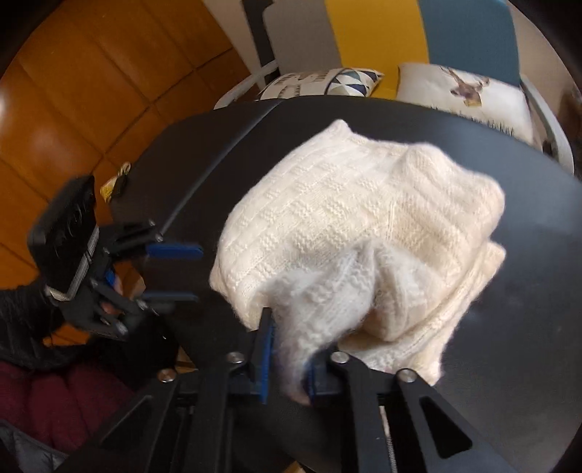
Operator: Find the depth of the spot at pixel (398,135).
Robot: 272 millimeters
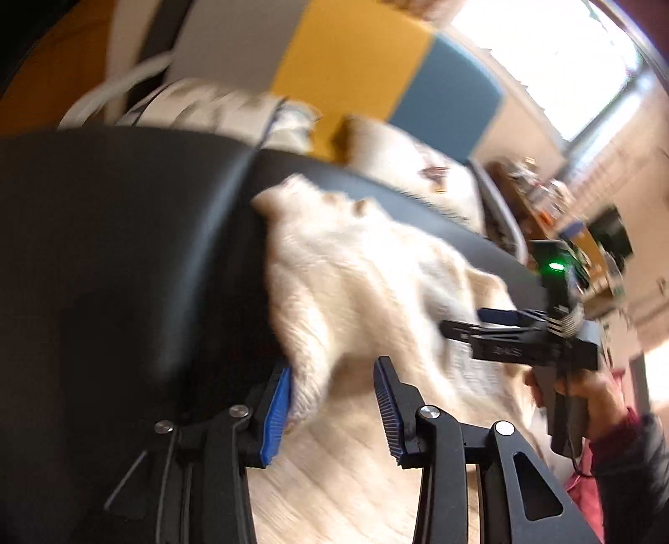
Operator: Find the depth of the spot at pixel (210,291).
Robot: 172 millimeters
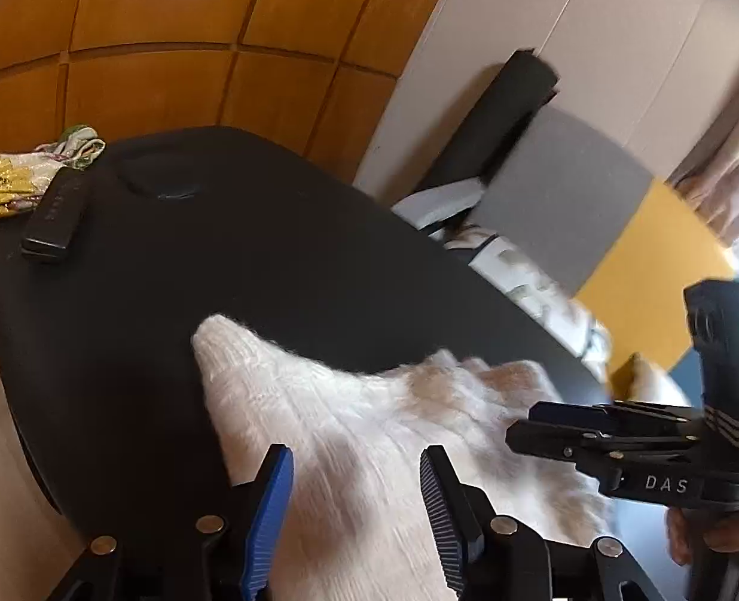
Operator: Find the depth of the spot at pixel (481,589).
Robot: 58 millimeters
